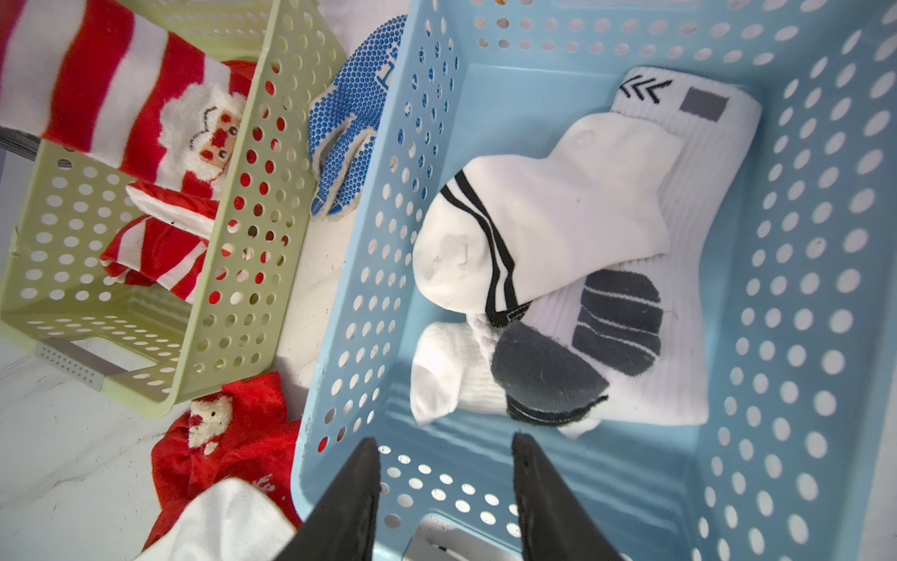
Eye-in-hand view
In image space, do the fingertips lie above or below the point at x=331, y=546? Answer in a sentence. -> The fingertips appear above the point at x=331, y=546 in the image.
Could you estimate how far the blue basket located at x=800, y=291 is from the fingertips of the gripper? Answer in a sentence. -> The blue basket located at x=800, y=291 sits 17.0 cm from the gripper's fingertips.
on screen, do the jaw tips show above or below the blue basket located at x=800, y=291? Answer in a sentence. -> In the picture, the jaw tips are below the blue basket located at x=800, y=291.
